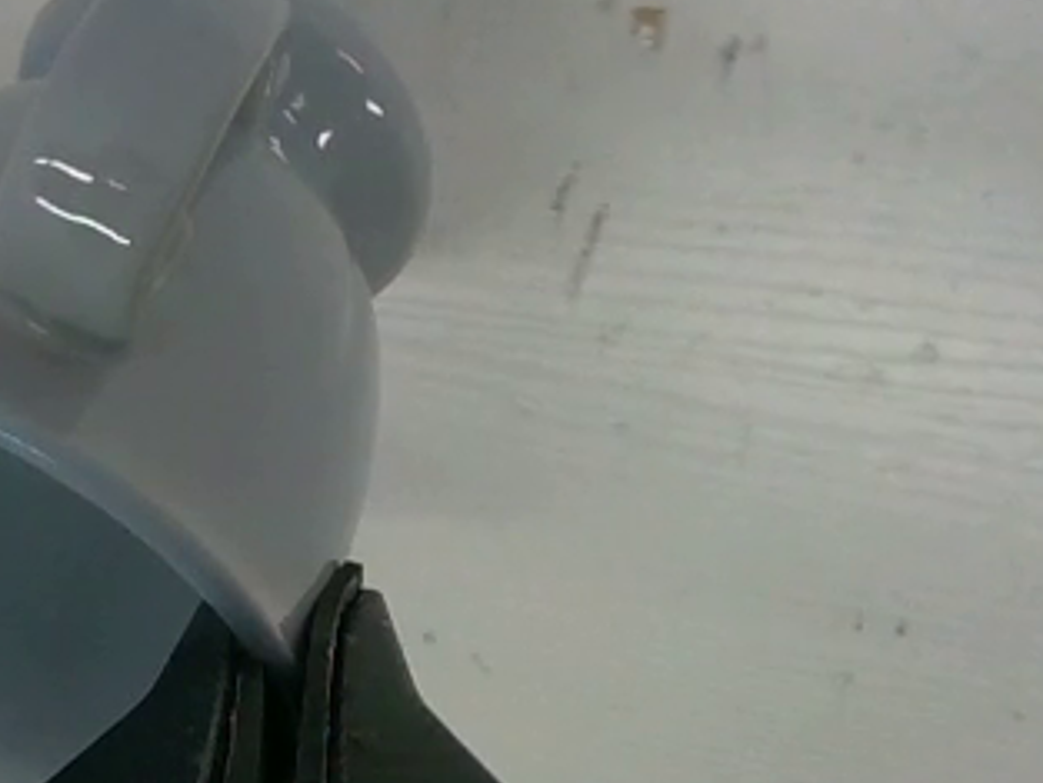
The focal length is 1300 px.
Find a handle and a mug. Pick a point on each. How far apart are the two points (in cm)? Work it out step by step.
Handle: pixel (161, 61), depth ≈ 14.5 cm
Mug: pixel (28, 401), depth ≈ 11.6 cm
Difference in the image plane ≈ 4.0 cm
Depth difference = 14.5 − 11.6 = 2.9 cm
Total distance = √(difference in the image plane² + depth difference²) = √(4.0² + 2.9²) = 4.9 cm
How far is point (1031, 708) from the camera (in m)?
0.261
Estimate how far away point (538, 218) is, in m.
0.236
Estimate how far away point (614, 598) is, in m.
0.269
